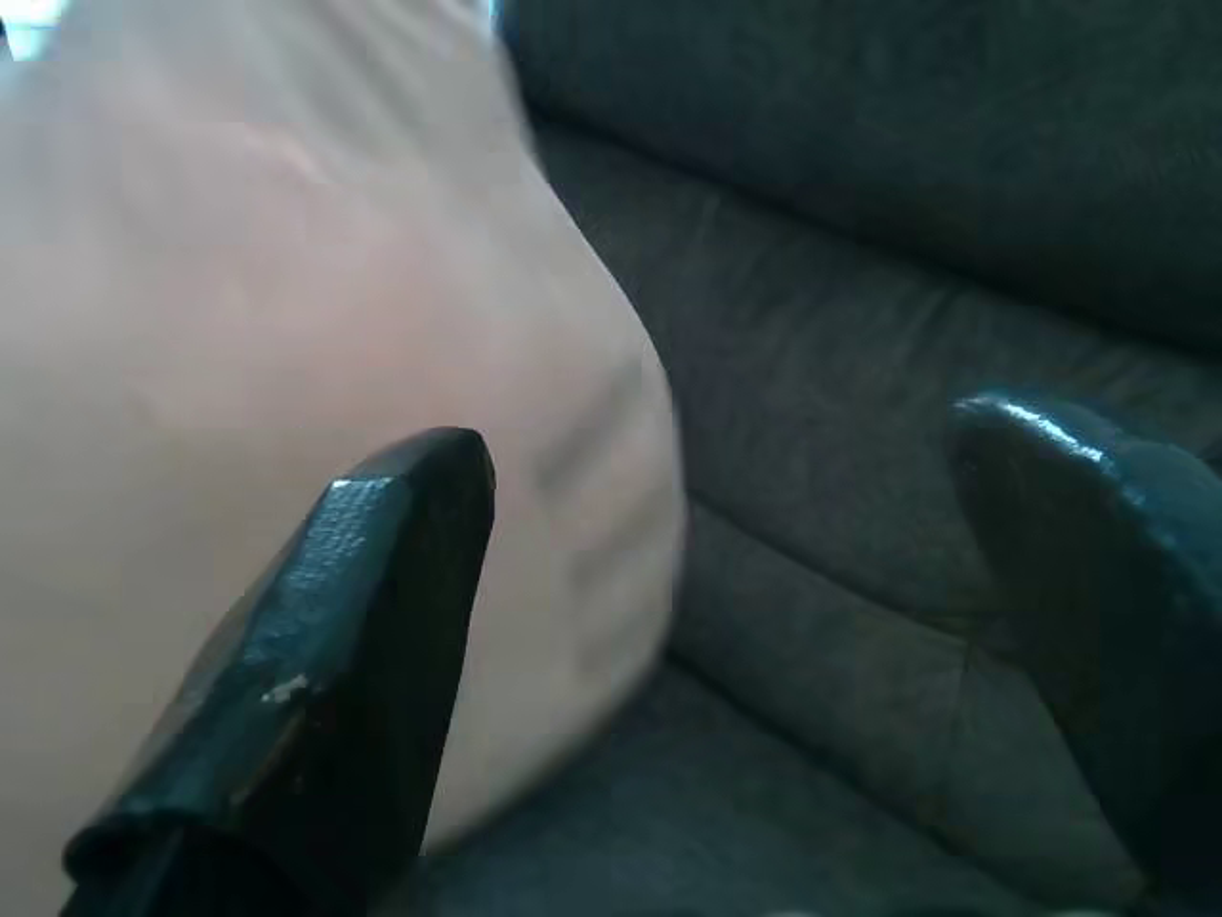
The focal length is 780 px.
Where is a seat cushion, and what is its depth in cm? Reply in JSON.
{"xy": [816, 352], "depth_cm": 46.4}
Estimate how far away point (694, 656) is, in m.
0.520
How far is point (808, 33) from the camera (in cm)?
42.0
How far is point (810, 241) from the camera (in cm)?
47.2
